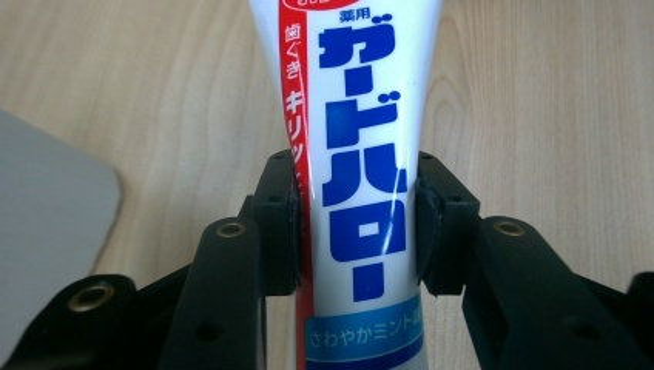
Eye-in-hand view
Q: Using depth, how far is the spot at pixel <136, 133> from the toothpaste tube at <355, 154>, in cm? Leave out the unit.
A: 13
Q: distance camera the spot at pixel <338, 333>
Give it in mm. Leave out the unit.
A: 86
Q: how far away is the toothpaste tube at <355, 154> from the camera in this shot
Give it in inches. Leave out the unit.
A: 3
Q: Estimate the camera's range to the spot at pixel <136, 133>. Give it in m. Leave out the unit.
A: 0.17
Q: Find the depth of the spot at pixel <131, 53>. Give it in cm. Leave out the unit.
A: 18
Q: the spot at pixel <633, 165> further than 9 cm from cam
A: yes
